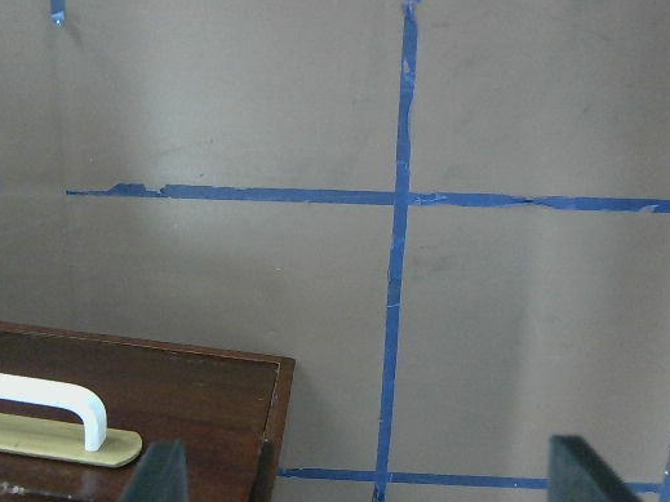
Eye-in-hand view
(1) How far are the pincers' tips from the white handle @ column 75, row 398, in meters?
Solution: 0.202 m
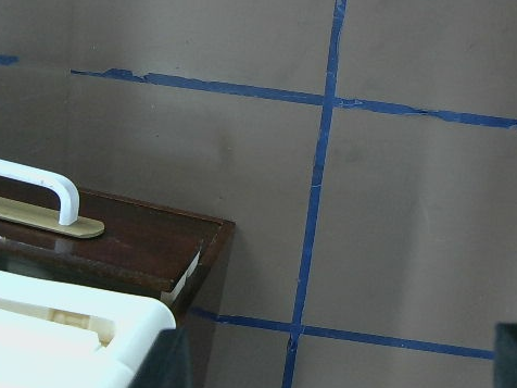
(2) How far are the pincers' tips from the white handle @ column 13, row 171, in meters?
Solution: 0.275 m
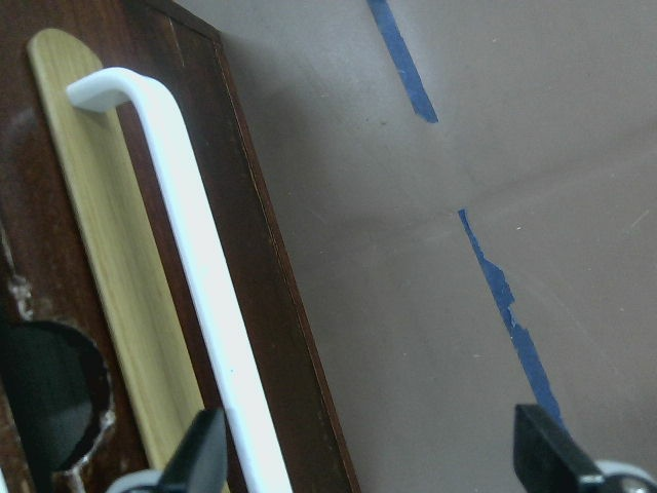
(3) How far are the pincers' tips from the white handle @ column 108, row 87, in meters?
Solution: 0.134 m
